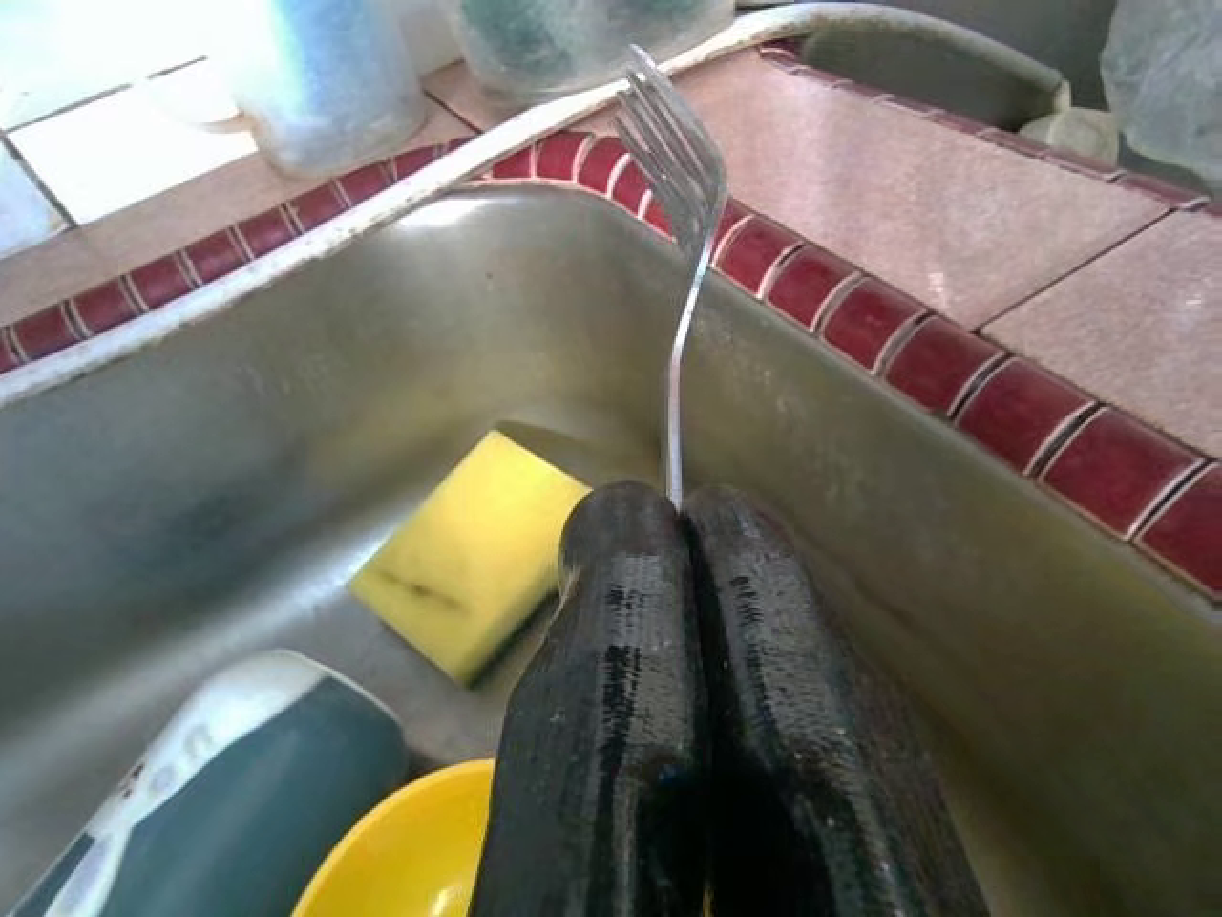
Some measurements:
Question: Counting pixel rows from the top of the image, which of the yellow sponge or the yellow cup has the lower row index? Answer in JSON.
Answer: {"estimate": "the yellow sponge"}

Question: If this photo were rotated 180 degrees, which would then sit nearer the bottom edge, the yellow cup or the yellow sponge? Answer in JSON.
Answer: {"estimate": "the yellow sponge"}

Question: Suppose the yellow cup gets nudged to the right in the picture; would it end up more centred? Answer in JSON.
Answer: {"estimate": "yes"}

